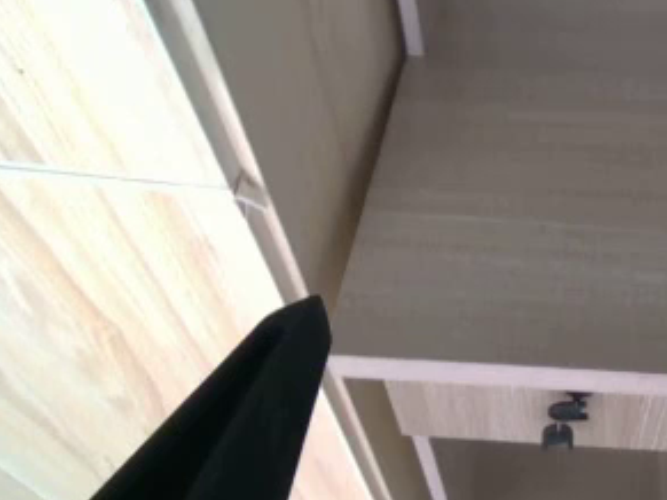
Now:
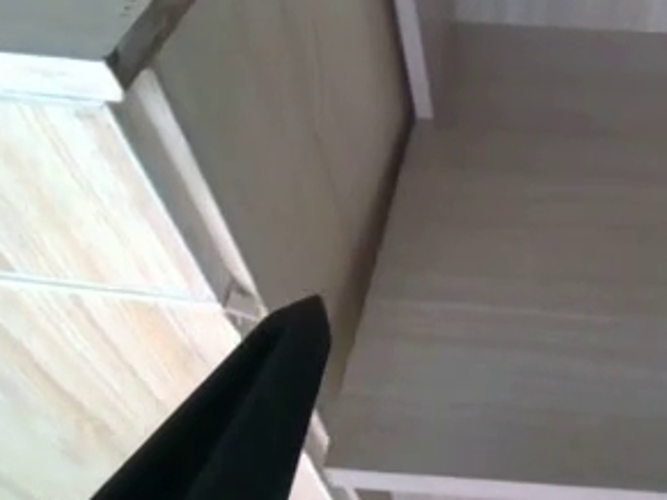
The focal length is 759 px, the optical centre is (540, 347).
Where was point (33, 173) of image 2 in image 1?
[66, 56]
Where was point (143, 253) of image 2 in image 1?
[163, 138]
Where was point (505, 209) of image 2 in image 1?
[492, 134]
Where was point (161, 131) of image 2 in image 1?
[181, 16]
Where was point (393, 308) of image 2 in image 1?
[388, 220]
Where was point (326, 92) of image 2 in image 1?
[325, 12]
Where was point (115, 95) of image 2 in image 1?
out of view
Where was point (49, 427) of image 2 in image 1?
[68, 339]
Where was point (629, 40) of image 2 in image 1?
out of view
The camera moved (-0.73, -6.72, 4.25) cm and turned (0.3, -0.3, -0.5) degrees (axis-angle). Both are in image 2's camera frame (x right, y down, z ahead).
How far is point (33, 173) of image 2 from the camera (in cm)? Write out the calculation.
Same point in image 1: (66, 56)
Lens distortion: small
Without the rotation = (66, 56) rotated by (-0.3, 0.3, 0.5) degrees = (75, 57)
Disparity in y = 57 − 173 = -116 px
Pixels from centre = 57 − 347 = -290 px
Depth = (focal length × move down − pixels from centre × move ahead) / disparity = (759 × (-6.72) − (-290) × 4.25) / (-116) = (-5100.48 − (-1232.5)) / (-116) = -3867.98 / (-116) = 33.3 cm
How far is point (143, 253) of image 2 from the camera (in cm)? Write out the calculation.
Same point in image 1: (163, 138)
Lens distortion: small
Without the rotation = (163, 138) rotated by (-0.3, 0.3, 0.5) degrees = (170, 140)
Disparity in y = 140 − 253 = -113 px
Pixels from centre = 140 − 347 = -207 px
Depth = (focal length × move down − pixels from centre × move ahead) / disparity = (759 × (-6.72) − (-207) × 4.25) / (-113) = (-5100.48 − (-879.75)) / (-113) = -4220.73 / (-113) = 37.4 cm
